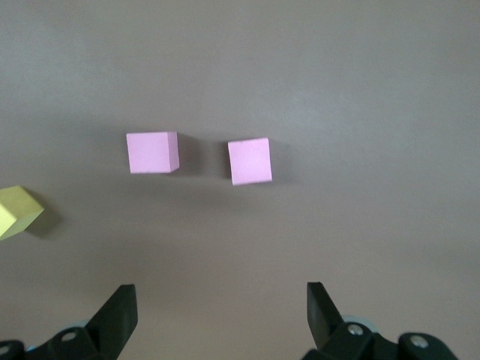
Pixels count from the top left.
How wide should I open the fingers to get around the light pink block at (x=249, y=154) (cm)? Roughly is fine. 6
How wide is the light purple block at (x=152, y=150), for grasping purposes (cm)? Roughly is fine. 8
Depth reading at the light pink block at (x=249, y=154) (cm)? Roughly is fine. 43
